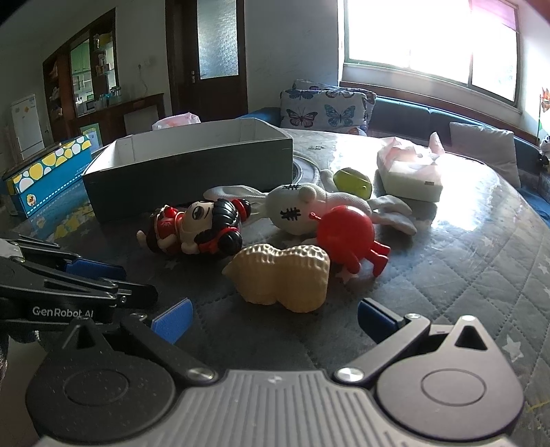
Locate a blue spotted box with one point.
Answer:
(48, 175)

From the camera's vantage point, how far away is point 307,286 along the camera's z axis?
15.6 centimetres

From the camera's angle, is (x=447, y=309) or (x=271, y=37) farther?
(x=271, y=37)

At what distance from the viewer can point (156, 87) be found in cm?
213.6

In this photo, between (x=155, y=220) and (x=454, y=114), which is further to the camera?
(x=454, y=114)

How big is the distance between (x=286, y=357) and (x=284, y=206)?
0.13m

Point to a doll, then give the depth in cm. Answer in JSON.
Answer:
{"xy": [199, 227], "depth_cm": 19.4}

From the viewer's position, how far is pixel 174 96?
7.129 feet

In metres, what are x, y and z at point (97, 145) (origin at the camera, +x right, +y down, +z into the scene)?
(-2.706, -1.399, 3.028)

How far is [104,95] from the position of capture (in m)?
2.01

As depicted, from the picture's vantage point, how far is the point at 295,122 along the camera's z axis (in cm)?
161.6

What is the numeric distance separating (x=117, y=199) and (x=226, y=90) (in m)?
2.35

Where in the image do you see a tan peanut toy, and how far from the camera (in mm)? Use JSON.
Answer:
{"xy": [282, 275], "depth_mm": 162}

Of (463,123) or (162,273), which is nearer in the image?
(162,273)

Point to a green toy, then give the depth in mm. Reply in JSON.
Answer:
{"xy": [354, 181], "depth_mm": 257}

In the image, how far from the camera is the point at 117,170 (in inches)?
9.99

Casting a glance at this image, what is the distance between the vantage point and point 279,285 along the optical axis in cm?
16.3

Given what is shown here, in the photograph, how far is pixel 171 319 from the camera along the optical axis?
0.10m

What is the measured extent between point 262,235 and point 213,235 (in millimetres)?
73

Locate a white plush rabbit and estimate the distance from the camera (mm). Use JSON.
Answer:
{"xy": [296, 206], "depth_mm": 228}

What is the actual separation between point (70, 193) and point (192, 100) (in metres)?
2.41

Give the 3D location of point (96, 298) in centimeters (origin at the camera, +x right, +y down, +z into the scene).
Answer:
(-9.2, 3.1, 10.5)

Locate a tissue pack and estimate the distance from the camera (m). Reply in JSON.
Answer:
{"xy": [409, 172], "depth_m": 0.293}
